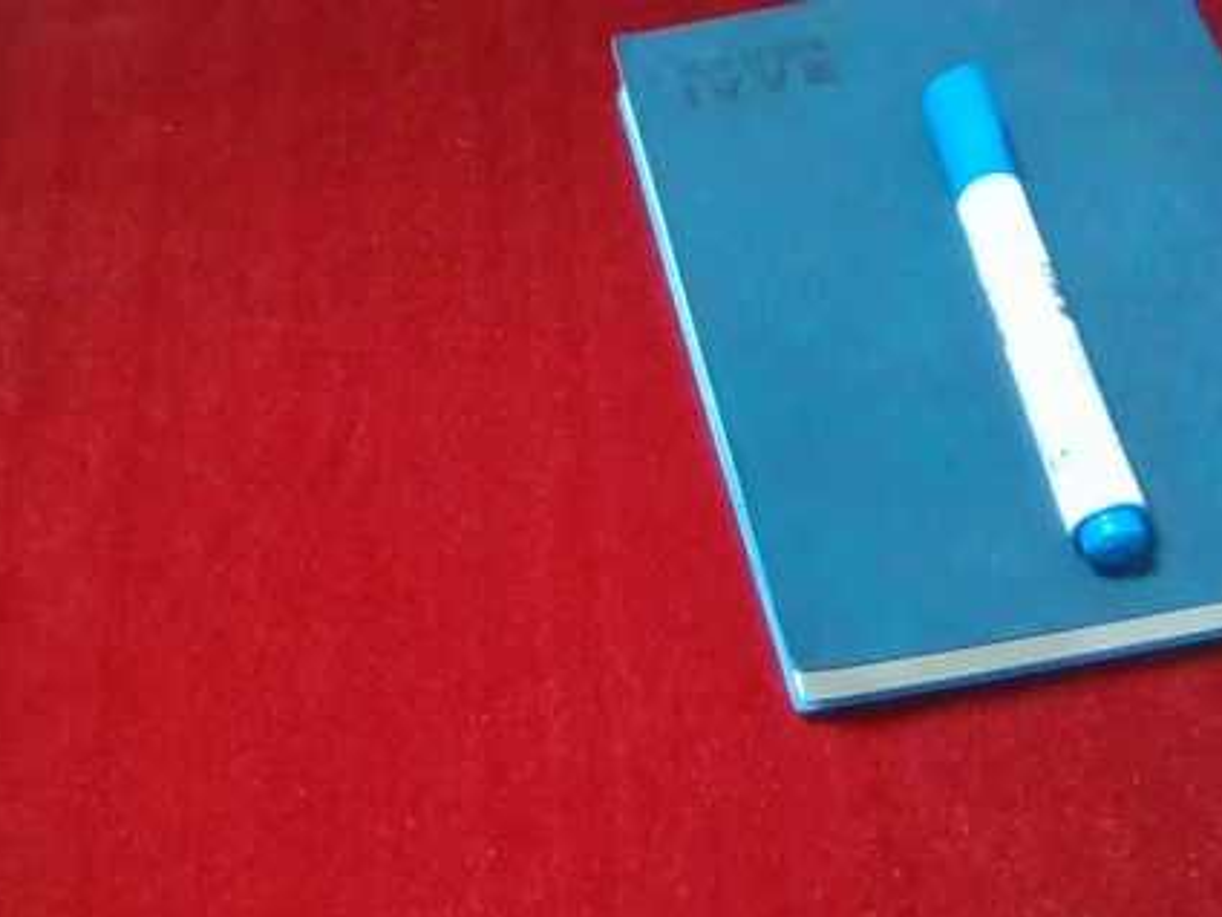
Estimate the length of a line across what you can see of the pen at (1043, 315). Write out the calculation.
Actual span ~ 1.6 cm
Edge pixels: (1000, 332), (1067, 307)
Span in pixels = sqrt((1067 - 1000)**2 + (332 - 307)**2) = 72 px
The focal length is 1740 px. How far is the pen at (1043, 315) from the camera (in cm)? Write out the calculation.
Depth = focal length * actual span / span in pixels = 1740 * 1.6 / 72 = 38.7 cm
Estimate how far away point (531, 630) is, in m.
0.402
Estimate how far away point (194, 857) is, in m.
0.378
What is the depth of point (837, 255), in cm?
43.0
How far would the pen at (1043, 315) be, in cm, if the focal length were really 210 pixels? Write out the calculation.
Depth = focal length * actual span / span in pixels = 210 * 1.6 / 72 = 4.7 cm
